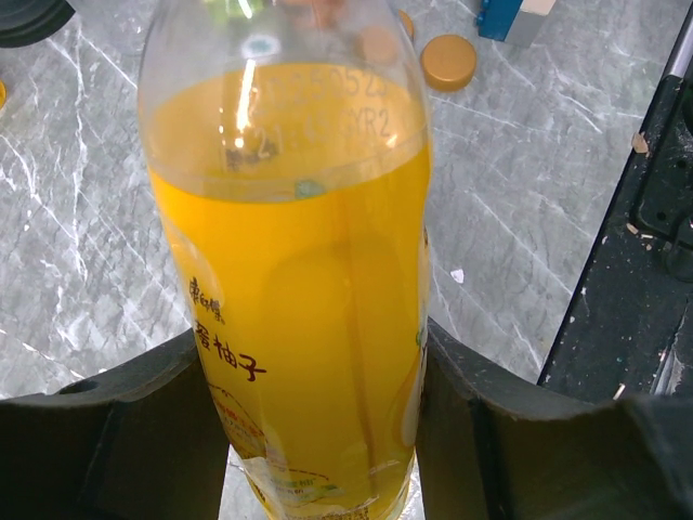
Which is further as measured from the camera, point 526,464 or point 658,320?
point 658,320

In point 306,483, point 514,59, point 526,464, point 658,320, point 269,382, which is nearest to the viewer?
point 526,464

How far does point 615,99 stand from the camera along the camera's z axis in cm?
30.0

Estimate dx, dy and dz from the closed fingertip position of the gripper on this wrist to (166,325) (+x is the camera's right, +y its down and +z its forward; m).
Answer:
(-0.114, 0.024, 0.133)

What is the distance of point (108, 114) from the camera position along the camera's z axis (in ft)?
1.033

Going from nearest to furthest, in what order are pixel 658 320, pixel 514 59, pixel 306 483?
pixel 306 483, pixel 658 320, pixel 514 59

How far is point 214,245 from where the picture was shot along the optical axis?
2.51 inches

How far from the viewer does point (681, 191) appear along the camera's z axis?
10.90 inches

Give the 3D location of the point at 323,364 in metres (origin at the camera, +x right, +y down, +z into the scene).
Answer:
(-0.004, 0.018, 0.074)

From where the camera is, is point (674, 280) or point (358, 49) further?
point (674, 280)

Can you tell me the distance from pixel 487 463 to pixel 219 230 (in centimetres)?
5.3

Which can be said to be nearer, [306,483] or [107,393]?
[107,393]

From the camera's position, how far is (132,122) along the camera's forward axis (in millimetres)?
313

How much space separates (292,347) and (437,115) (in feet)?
0.892

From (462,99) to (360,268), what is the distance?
0.279m

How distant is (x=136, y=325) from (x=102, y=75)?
19.5cm

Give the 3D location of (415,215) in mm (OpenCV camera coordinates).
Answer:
(12, -8, 72)

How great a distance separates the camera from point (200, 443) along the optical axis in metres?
0.098

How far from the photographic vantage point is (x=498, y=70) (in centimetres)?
30.8

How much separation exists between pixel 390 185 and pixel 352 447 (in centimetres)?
5.8

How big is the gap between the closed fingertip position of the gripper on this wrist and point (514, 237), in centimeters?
18.4

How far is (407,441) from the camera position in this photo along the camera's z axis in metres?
0.104

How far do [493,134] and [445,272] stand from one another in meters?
0.106

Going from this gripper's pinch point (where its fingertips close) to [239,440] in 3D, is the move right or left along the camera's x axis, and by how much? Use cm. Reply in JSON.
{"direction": "left", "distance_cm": 1.7}

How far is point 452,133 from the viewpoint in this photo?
30.0 centimetres

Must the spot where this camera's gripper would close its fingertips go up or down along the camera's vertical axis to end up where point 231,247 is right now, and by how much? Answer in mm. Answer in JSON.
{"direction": "up", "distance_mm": 20}

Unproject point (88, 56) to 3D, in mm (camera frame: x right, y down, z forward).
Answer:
(-199, -159, 325)
